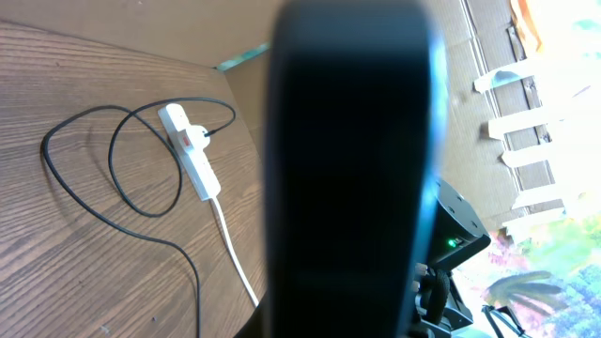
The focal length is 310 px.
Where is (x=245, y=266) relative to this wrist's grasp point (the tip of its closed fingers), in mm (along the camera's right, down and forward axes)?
(-129, 190, 614)

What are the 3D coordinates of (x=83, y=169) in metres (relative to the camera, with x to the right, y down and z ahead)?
(-0.293, 0.000, 0.405)

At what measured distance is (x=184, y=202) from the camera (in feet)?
1.912

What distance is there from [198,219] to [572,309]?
122.8 cm

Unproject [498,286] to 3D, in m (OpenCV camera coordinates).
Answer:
(0.669, 0.398, 1.028)

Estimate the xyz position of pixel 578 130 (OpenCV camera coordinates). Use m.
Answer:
(0.814, -0.114, 0.885)

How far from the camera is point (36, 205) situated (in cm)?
33.6

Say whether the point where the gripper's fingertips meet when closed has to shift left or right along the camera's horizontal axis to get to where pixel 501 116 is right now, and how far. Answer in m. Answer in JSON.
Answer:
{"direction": "right", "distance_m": 0.603}

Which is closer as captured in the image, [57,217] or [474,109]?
[57,217]

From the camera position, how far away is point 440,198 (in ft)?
0.731

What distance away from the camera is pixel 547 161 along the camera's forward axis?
917 mm

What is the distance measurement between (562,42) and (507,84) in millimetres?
166

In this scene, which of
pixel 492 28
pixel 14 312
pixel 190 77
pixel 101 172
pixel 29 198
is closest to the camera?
pixel 14 312

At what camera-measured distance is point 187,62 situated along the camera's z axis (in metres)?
0.798

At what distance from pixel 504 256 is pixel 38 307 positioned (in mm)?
1180

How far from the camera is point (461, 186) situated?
0.975 m

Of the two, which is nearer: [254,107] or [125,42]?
[125,42]

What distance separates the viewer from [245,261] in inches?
28.19

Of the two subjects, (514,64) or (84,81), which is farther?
(514,64)

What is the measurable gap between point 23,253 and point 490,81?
1.080m

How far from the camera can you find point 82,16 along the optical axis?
439mm

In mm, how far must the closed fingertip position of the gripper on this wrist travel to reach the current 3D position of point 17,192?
380

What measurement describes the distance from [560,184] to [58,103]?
1242 mm

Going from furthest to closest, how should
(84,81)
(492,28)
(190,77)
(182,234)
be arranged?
(492,28), (190,77), (182,234), (84,81)

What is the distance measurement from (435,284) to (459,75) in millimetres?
834

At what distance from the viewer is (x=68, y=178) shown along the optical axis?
381 mm

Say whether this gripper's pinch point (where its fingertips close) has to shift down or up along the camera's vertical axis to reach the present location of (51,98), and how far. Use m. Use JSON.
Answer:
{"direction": "up", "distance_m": 0.128}
